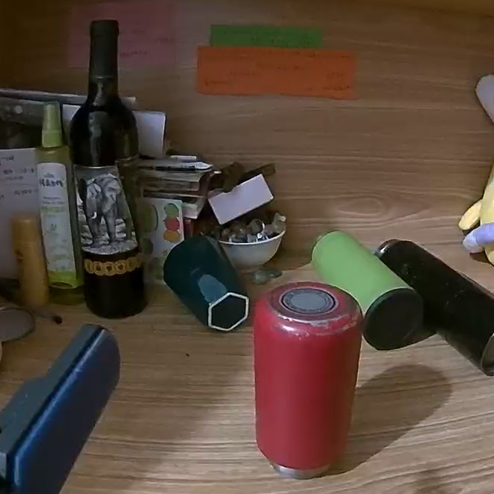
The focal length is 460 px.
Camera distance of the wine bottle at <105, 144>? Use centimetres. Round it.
It's 40 centimetres away.

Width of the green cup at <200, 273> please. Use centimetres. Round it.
About 6 centimetres, judging by the image.

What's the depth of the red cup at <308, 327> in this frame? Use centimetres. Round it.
That's 23 centimetres.

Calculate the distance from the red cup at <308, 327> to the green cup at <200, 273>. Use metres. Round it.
Best guess: 0.24 metres.

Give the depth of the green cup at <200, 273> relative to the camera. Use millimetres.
443 millimetres.

